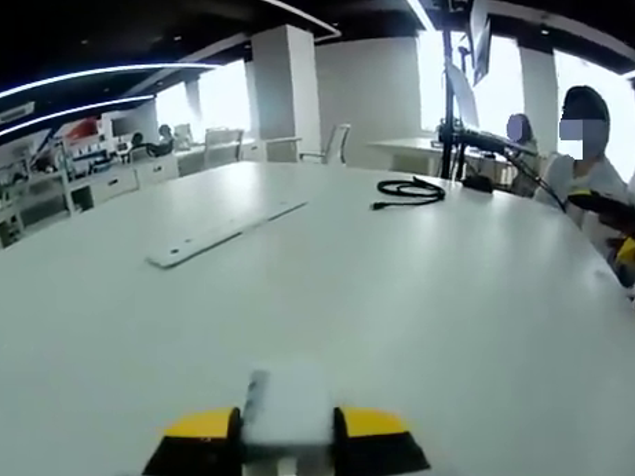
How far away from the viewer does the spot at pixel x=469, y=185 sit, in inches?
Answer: About 27.8 inches
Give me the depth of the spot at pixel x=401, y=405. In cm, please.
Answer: About 14.4 centimetres
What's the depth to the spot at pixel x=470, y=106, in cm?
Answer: About 88.4 centimetres
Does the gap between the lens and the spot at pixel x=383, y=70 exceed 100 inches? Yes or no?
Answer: Yes
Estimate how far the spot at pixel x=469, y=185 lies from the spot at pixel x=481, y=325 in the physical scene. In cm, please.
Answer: About 61.0 centimetres
